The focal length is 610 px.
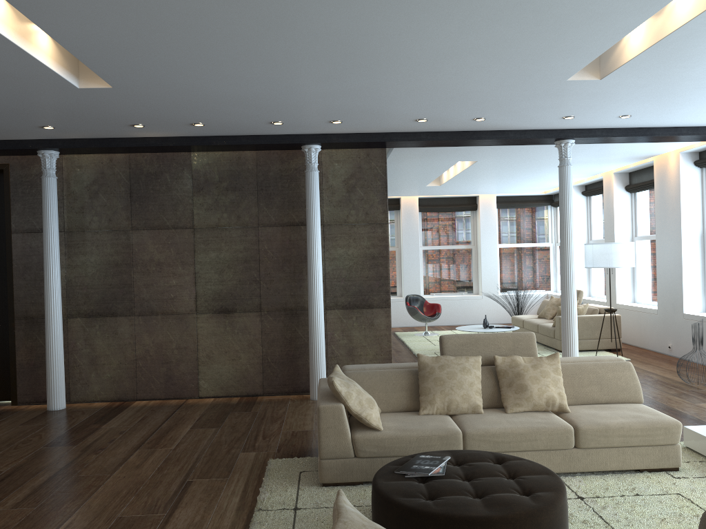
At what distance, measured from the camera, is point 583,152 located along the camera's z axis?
28.1 ft

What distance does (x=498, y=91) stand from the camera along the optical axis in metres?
5.26

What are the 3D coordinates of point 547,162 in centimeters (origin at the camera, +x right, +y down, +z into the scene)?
(301, -157, 944)

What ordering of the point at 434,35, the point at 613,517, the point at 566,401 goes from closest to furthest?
the point at 613,517 → the point at 434,35 → the point at 566,401

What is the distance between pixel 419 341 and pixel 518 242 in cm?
456

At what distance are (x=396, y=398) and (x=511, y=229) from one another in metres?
10.6

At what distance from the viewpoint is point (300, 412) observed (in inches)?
252

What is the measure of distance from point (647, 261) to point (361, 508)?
841 cm

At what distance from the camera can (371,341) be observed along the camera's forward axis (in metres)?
7.27

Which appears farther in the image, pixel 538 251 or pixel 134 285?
pixel 538 251

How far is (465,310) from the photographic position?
46.5 feet

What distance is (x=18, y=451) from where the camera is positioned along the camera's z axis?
5301 mm

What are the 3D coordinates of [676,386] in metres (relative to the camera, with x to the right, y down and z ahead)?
(3.77, 1.42, 7.14)

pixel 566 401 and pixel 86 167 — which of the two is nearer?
pixel 566 401

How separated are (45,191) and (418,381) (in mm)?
4743

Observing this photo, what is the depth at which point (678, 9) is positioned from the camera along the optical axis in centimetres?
389

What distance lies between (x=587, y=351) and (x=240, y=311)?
18.7 ft

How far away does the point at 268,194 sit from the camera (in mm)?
7209

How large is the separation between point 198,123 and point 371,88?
79.0 inches

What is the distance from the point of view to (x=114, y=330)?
714cm

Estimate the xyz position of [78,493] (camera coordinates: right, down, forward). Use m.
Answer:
(-1.92, 1.60, 4.27)

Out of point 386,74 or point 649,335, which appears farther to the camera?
point 649,335

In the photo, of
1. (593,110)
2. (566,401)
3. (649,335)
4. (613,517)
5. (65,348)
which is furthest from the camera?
(649,335)
